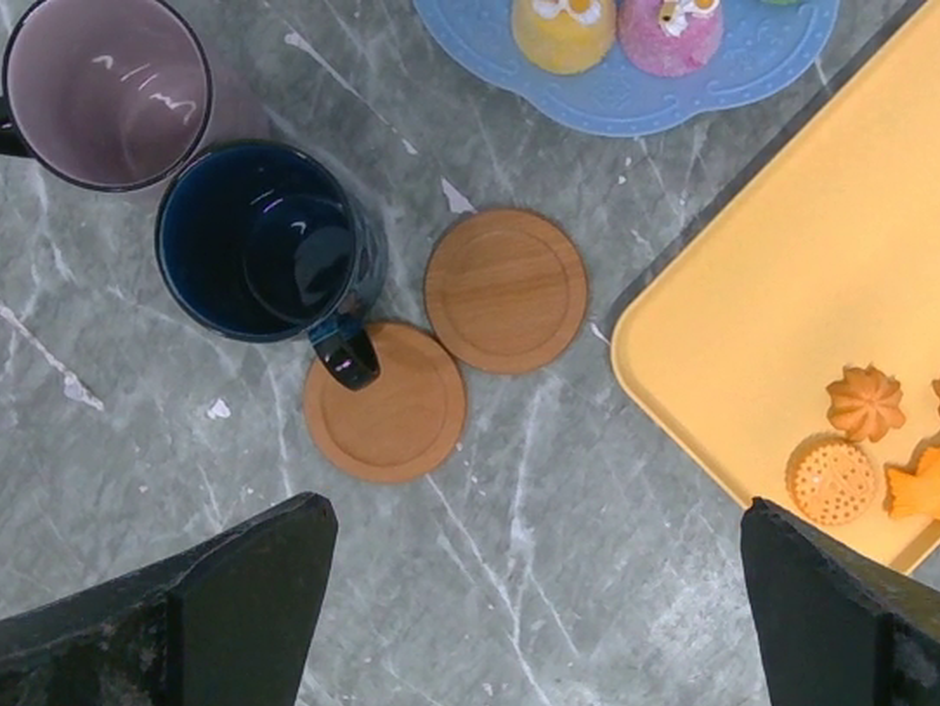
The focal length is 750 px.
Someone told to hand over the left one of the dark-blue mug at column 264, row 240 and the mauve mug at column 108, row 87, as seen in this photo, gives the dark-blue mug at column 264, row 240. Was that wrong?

yes

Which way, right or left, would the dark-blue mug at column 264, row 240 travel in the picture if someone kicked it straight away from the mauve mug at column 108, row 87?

right

